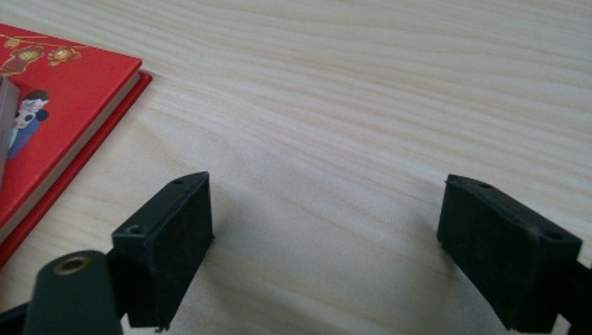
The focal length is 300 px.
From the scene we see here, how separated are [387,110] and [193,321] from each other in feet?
0.35

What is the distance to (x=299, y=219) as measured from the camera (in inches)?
4.16

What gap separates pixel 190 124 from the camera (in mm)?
126

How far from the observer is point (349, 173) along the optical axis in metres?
0.12

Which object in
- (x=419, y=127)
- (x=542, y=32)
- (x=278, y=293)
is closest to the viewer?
(x=278, y=293)

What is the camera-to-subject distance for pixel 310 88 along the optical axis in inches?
5.36

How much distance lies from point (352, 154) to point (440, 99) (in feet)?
0.16

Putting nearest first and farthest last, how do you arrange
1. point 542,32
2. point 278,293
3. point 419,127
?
point 278,293, point 419,127, point 542,32

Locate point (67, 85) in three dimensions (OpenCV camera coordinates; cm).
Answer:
(-9.2, -3.3, 12.1)

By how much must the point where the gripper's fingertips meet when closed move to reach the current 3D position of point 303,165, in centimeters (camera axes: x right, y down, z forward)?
(-0.6, -0.7, 0.4)

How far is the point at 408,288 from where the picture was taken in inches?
3.72

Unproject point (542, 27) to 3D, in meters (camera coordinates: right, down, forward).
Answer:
(0.128, -0.073, 0.157)

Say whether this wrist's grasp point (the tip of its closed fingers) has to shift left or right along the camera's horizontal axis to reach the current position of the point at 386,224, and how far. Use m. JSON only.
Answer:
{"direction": "right", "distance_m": 0.022}

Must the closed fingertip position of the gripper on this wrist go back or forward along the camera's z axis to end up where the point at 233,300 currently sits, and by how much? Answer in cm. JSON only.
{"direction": "back", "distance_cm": 2.0}

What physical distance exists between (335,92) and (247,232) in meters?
0.07

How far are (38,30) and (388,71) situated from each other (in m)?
0.18

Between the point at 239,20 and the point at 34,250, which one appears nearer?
the point at 34,250

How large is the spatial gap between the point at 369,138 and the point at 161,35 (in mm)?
117

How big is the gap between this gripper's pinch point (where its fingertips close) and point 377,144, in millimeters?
30

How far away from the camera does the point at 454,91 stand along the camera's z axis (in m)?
0.14

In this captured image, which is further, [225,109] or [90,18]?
[90,18]

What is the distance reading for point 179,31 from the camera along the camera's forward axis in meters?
0.15

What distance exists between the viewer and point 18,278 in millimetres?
95

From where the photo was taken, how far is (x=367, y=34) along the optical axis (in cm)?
15.4

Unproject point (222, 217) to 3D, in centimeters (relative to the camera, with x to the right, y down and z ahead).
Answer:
(-2.5, 1.7, 10.6)

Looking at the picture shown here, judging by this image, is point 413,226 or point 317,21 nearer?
point 413,226

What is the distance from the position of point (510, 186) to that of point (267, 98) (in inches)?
4.00
